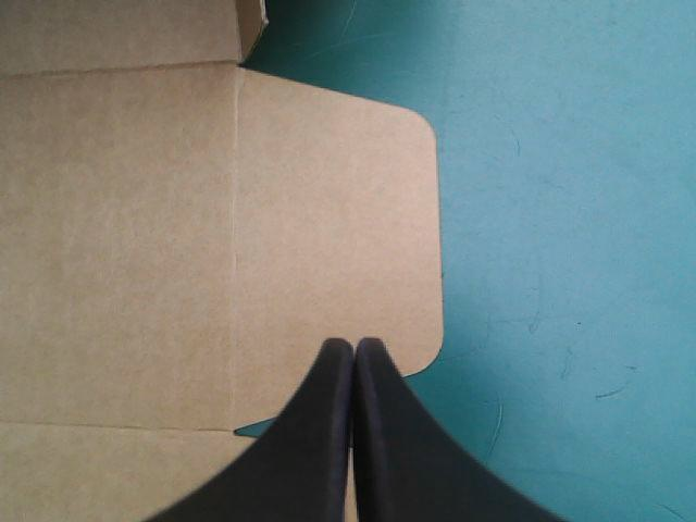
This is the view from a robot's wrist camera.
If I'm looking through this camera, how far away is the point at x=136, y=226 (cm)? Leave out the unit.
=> 26.4
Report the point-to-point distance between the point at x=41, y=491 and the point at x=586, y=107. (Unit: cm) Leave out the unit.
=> 30.6
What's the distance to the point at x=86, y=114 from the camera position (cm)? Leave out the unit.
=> 27.6
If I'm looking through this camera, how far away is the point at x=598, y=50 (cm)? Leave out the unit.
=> 25.0
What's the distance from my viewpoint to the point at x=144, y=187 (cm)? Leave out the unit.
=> 26.6
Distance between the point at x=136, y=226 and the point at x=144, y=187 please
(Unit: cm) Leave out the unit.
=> 2.0
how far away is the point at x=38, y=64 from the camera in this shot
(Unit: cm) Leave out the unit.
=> 28.4
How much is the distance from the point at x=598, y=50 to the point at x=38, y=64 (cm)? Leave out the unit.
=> 28.0
